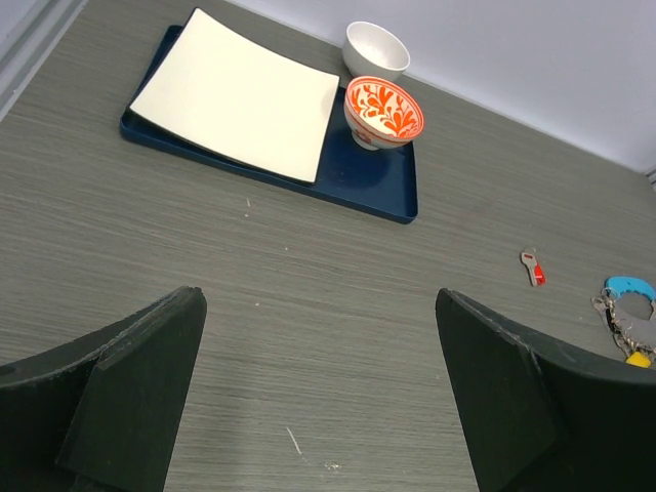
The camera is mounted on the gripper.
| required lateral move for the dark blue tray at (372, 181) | Right. |
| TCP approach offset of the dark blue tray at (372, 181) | 32.0 cm. |
